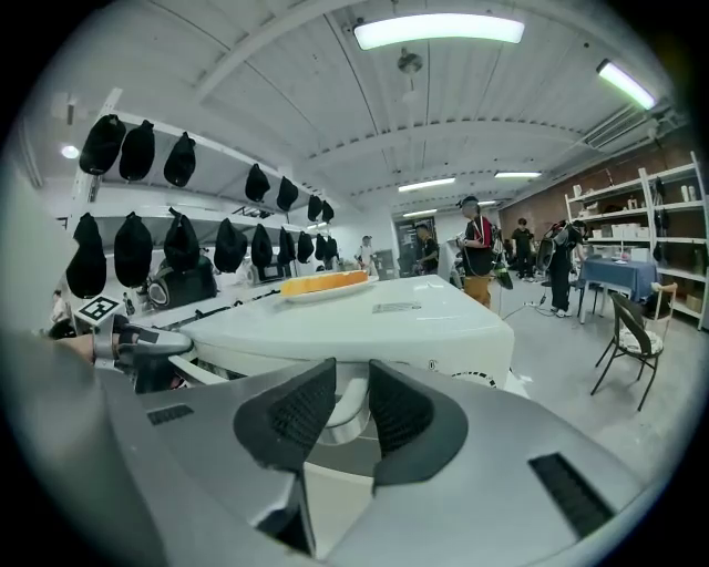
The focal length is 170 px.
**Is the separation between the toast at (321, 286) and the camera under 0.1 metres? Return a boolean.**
False

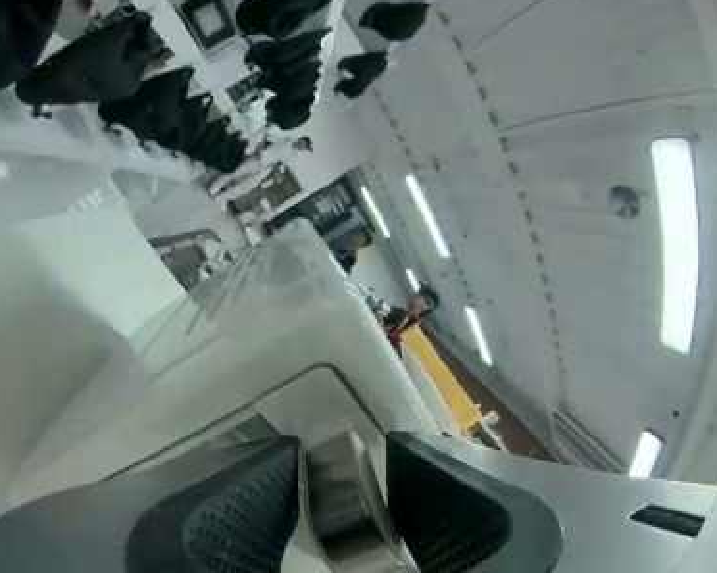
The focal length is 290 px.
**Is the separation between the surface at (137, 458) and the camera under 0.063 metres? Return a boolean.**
False

